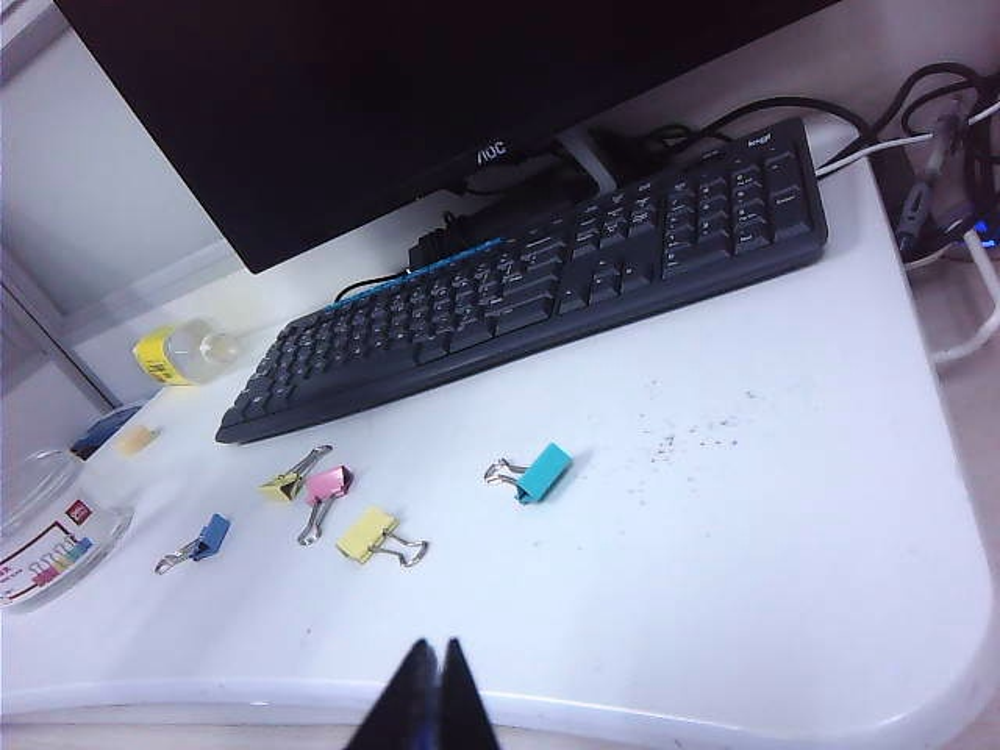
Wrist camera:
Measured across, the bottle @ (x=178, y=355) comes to 0.06 m.
